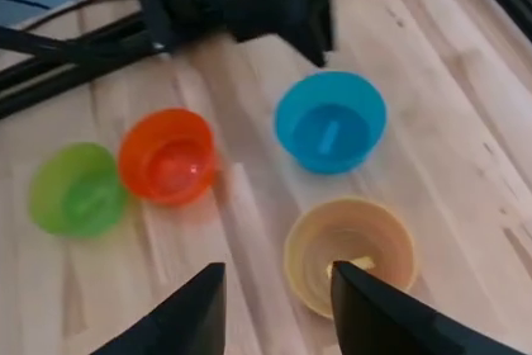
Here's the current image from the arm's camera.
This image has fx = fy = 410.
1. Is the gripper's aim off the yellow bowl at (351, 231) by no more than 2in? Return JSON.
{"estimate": false}
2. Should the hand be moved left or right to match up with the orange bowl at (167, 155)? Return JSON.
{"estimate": "left"}
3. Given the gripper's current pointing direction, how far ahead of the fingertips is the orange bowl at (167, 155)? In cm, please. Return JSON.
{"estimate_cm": 41.5}
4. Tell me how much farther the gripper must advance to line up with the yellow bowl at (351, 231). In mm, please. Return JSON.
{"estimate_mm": 299}
